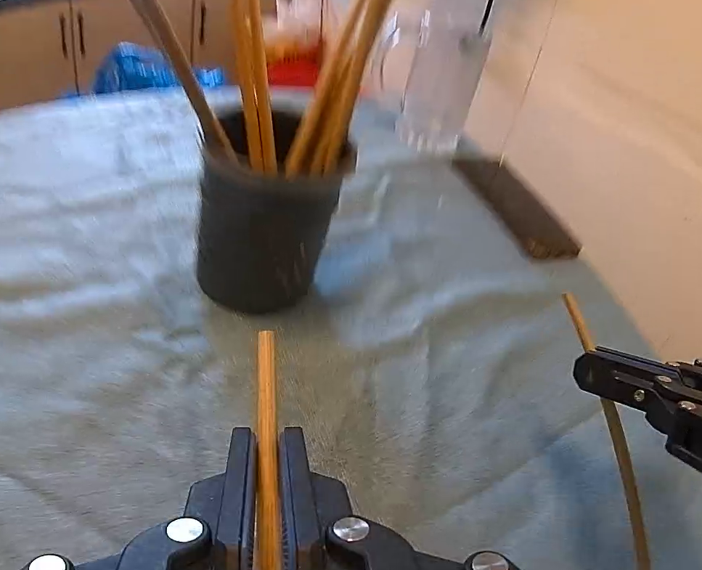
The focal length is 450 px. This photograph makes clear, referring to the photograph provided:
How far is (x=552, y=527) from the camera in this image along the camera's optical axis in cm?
20.5

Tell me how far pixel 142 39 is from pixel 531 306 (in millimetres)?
1303

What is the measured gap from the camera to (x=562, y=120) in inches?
21.77

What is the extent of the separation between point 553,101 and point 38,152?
0.643m

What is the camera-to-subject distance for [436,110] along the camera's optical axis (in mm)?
479

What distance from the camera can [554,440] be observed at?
24.9 centimetres

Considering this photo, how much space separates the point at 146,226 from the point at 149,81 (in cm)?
57.0

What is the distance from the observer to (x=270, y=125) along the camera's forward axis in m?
0.237

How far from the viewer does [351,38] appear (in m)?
0.215

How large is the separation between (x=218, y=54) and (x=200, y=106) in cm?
128.4

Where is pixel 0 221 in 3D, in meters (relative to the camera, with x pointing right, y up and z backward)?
(-0.261, 0.056, -0.259)

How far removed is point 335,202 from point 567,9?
53.9cm

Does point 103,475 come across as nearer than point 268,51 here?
Yes

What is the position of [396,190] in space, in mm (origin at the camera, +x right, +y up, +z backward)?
(43, 87, -407)

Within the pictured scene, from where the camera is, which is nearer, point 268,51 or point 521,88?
point 521,88

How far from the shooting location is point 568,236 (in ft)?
1.392

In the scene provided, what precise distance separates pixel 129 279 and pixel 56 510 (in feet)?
0.490

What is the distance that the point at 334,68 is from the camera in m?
0.223

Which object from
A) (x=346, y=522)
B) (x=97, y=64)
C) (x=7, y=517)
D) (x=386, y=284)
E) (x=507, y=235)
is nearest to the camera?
(x=346, y=522)

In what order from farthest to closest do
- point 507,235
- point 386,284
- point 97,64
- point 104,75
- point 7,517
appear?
point 97,64 → point 104,75 → point 507,235 → point 386,284 → point 7,517

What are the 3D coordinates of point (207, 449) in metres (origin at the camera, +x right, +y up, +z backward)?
(-0.066, -0.077, -0.192)

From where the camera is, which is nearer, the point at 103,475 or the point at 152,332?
the point at 103,475

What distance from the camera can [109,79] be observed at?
73.1cm
